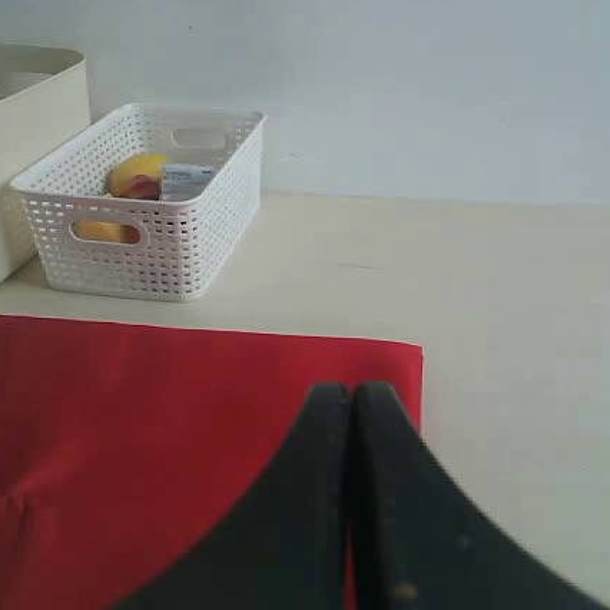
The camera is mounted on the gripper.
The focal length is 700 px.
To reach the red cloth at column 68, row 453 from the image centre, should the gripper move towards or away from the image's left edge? Towards
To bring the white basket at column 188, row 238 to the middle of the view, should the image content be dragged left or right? Right
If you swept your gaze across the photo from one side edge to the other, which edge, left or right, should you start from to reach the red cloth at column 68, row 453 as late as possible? Right
